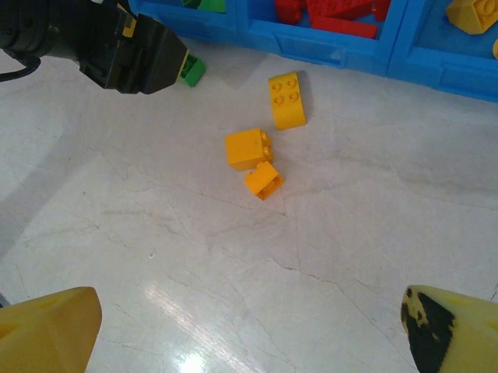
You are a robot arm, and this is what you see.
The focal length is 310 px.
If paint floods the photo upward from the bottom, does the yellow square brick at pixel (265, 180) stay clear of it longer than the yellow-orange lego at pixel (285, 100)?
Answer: No
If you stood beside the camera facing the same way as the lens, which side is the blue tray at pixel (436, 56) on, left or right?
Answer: Right
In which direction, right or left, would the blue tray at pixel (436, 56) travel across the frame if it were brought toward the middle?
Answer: Left
